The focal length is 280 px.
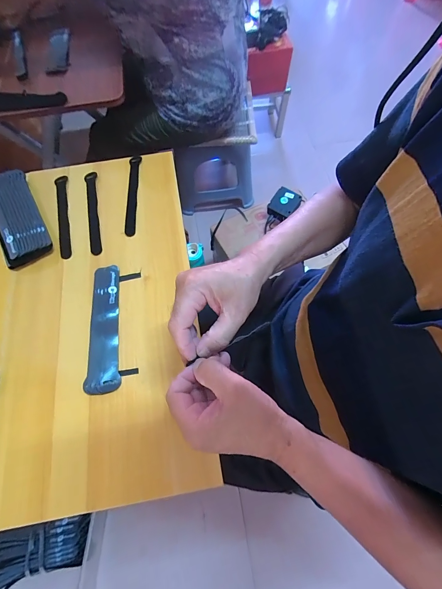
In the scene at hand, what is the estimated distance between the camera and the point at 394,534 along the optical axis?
234 millimetres

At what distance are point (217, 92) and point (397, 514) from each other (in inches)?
34.55

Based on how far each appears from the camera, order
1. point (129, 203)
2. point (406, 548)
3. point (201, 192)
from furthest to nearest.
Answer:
point (201, 192)
point (129, 203)
point (406, 548)

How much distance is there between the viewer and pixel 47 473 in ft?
1.16

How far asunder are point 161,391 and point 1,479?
0.724 feet

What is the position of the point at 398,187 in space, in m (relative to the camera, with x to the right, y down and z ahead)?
(0.156, -0.094, 0.244)

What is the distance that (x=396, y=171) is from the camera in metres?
0.25

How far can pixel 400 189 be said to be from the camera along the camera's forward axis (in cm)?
24.1

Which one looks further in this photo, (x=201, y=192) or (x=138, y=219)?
(x=201, y=192)

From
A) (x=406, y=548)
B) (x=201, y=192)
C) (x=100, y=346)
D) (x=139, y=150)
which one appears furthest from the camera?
(x=201, y=192)

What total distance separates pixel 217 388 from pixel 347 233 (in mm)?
296

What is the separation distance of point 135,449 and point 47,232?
1.269ft

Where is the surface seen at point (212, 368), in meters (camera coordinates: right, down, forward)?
(-0.008, 0.069, 0.258)

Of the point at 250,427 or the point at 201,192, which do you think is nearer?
the point at 250,427

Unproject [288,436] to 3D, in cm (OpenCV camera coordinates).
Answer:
(6.1, 12.7, 24.9)

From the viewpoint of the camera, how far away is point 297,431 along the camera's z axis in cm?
25.2

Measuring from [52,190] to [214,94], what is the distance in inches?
18.98

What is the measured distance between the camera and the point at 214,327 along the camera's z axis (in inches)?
11.18

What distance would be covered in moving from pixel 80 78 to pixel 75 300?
21.87 inches

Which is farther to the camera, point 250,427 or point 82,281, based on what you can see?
point 82,281

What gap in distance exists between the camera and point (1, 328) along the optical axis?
17.00 inches

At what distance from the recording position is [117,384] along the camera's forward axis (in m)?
0.39

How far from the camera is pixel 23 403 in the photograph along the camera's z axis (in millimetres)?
384
